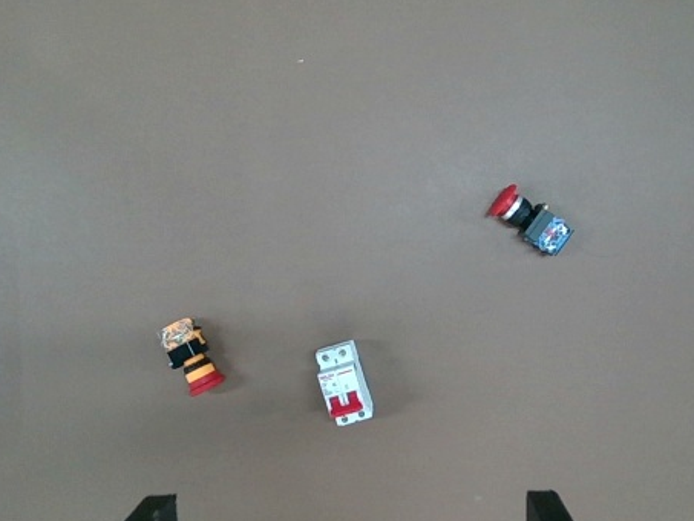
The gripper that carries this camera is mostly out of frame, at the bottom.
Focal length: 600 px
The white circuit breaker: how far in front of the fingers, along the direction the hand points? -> 39.4 centimetres.
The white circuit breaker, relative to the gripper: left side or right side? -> Left.
